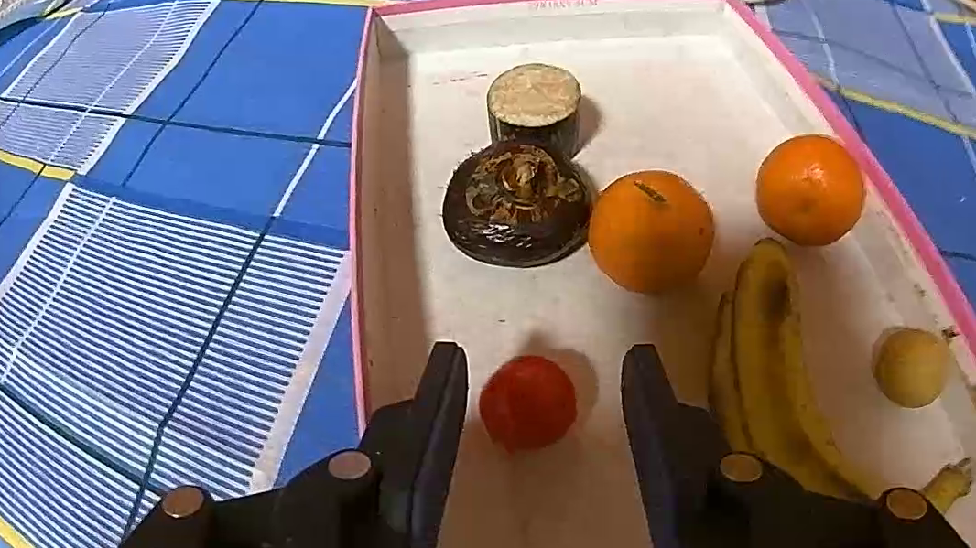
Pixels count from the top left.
Sweeping your eyes across the image from left to right, which do you reach first, the red fruit at pixel [527, 404] or the banana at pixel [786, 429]? The red fruit
If a tape measure were stretched from the red fruit at pixel [527, 404] to the banana, which way would it unroll in the image, right or left? Right
